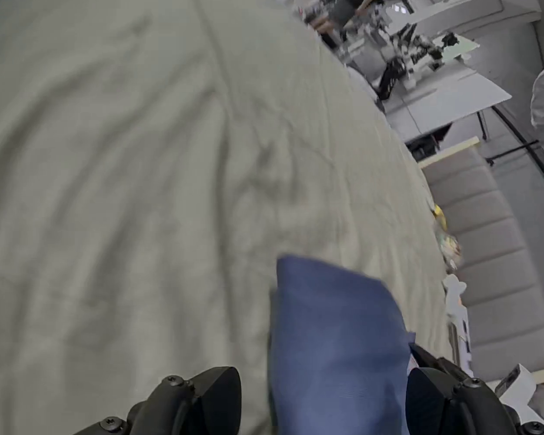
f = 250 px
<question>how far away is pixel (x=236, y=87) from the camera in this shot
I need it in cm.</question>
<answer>21.8 cm.</answer>
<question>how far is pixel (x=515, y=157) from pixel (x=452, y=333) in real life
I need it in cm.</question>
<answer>903.8 cm.</answer>
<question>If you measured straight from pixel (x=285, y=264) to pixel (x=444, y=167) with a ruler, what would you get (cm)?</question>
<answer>127.7 cm.</answer>
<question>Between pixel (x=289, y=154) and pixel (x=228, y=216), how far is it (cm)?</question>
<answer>11.0 cm.</answer>
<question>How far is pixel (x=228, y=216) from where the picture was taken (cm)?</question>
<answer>15.0 cm.</answer>
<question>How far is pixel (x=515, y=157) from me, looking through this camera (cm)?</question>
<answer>525.3 cm.</answer>
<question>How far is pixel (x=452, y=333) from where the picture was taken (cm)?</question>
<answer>47.4 cm.</answer>
